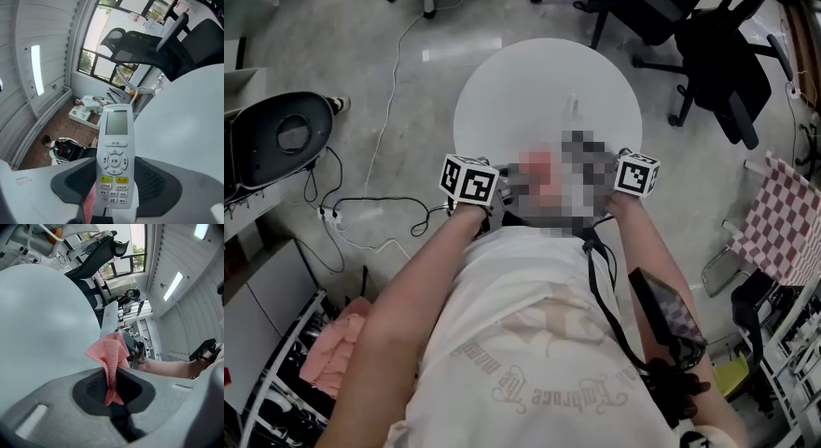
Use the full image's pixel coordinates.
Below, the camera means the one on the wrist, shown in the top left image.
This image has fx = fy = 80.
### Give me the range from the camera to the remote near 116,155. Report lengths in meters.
0.089 m

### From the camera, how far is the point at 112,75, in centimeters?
309.8 cm

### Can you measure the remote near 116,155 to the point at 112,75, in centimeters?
337.1 cm

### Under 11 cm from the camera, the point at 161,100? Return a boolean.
false

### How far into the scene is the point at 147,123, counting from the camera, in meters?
0.254 m

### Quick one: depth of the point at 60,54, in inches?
84.6 in

